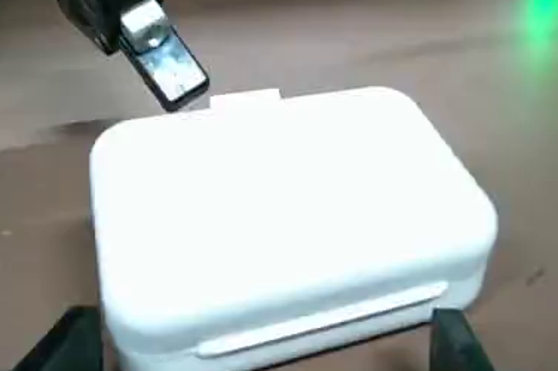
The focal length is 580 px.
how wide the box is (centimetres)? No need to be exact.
10
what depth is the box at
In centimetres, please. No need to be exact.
15
